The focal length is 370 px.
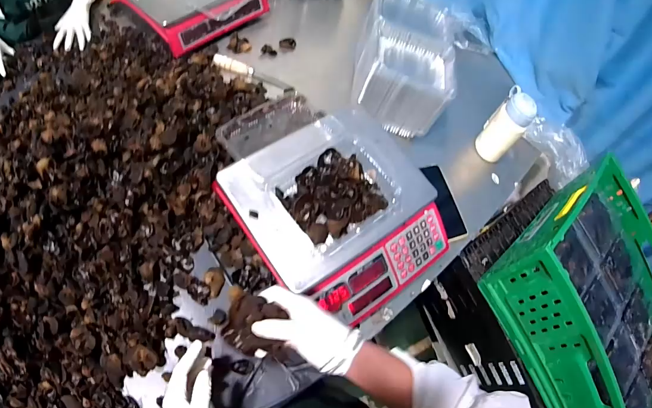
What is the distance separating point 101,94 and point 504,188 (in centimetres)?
91.5

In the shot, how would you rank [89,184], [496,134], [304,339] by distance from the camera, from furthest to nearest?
1. [496,134]
2. [89,184]
3. [304,339]

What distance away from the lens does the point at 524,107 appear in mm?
677

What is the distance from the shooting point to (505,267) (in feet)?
1.98

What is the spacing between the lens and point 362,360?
39.1 centimetres

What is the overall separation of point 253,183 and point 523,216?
644mm

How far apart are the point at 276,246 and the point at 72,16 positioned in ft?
2.71

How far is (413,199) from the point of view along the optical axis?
1.936ft

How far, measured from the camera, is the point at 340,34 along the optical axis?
3.550ft

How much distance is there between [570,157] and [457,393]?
740mm

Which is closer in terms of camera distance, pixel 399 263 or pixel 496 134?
pixel 399 263

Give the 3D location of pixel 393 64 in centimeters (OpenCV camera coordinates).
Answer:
(13.5, -26.0, 65.7)

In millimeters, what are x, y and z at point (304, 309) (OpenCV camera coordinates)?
(-22, 118, 405)

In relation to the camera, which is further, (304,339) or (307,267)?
(307,267)

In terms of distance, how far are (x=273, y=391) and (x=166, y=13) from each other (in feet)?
2.55

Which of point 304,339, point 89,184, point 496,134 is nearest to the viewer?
point 304,339

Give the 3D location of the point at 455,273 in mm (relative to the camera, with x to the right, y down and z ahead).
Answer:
(279, 144, 737)

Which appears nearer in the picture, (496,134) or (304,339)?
(304,339)

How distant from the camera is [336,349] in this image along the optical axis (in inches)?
15.09

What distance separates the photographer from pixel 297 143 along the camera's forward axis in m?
0.56

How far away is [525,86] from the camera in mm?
1031

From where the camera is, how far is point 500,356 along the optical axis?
2.245ft

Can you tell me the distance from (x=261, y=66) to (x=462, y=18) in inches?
26.47
